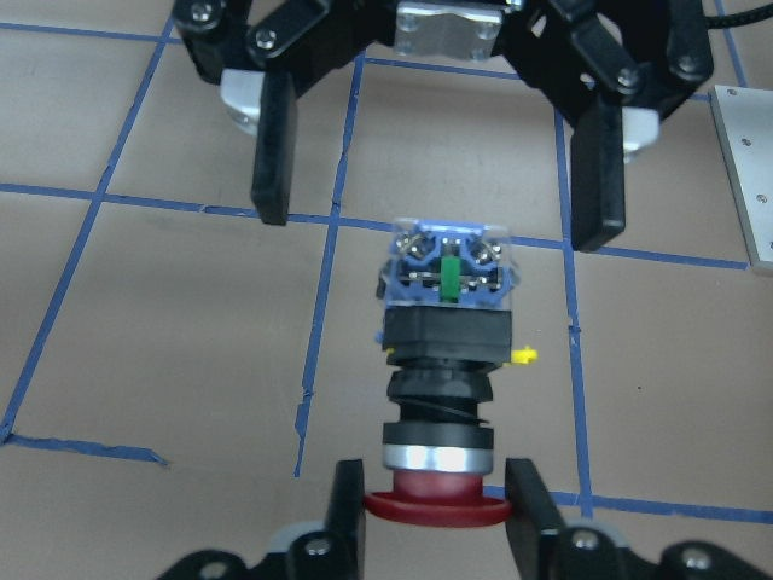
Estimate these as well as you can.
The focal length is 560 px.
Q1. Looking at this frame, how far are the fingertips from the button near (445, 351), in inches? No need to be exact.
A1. 2 inches, roughly.

